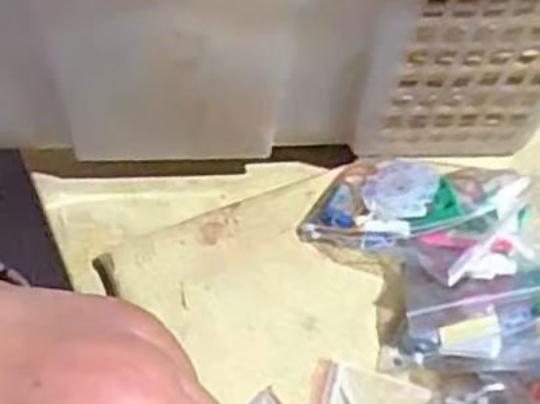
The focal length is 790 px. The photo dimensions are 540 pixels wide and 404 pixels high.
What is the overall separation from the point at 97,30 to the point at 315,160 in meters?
0.17

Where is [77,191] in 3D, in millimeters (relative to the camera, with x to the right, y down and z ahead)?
(-118, -6, 476)

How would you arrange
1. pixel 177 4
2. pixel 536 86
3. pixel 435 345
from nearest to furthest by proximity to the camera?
pixel 177 4
pixel 435 345
pixel 536 86

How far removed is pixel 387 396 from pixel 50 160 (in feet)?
0.76

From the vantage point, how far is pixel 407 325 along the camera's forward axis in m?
0.41

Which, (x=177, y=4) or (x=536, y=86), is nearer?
(x=177, y=4)

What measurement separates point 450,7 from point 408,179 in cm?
9.6

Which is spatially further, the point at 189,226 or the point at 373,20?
the point at 189,226

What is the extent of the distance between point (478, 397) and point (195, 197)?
0.20 m

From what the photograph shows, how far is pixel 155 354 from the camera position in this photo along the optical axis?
0.802 feet

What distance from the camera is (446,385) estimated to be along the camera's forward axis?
1.269 feet

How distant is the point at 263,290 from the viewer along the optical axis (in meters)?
0.42

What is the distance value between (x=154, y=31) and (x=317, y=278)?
157mm

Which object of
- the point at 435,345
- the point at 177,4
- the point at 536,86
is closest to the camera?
the point at 177,4

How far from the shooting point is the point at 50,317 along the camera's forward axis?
24.9 cm

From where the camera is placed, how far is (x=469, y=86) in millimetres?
434

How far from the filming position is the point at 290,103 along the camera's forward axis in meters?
0.43

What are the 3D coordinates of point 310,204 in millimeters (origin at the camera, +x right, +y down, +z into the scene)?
(23, 1, 458)

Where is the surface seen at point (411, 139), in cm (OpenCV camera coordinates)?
(8.2, -3.6, 46.8)

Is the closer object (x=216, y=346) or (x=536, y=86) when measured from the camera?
(x=216, y=346)

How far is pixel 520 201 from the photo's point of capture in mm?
427

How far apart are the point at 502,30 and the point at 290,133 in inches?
4.92

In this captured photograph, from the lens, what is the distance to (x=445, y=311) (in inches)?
15.52
